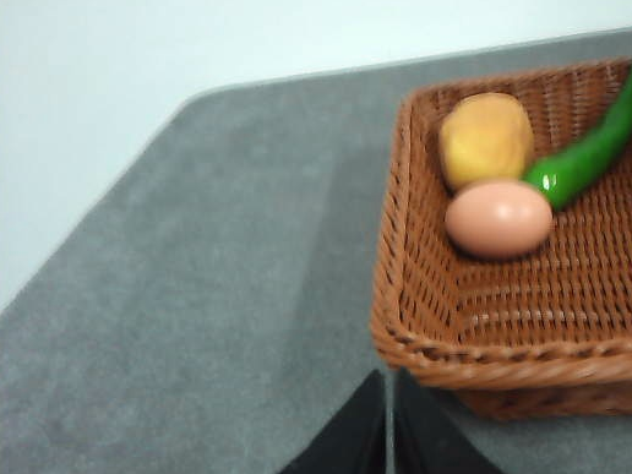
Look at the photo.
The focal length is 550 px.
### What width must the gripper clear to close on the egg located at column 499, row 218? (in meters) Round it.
Just about 0.06 meters.

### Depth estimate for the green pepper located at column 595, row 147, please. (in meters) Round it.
Approximately 0.36 meters.

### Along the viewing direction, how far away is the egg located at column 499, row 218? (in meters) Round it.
About 0.30 meters.

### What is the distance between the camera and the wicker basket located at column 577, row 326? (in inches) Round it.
Around 11 inches.

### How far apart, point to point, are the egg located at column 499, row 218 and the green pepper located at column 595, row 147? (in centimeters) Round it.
Roughly 10 centimeters in a straight line.

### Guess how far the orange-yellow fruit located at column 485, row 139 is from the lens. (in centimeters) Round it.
34 centimeters, roughly.

